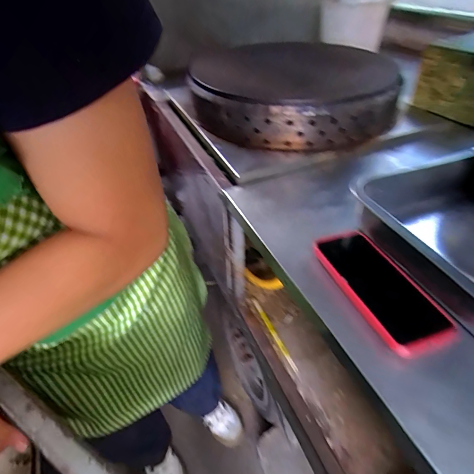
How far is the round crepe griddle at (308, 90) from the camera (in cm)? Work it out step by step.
Endpoints: (189, 87), (402, 87)
Real size ≈ 46.0 cm
Apparent size = 402 - 189 = 213 px
Focal length ≈ 310 px
Depth = focal length · real size / apparent size = 310 · 46.0 / 213 = 66.9 cm
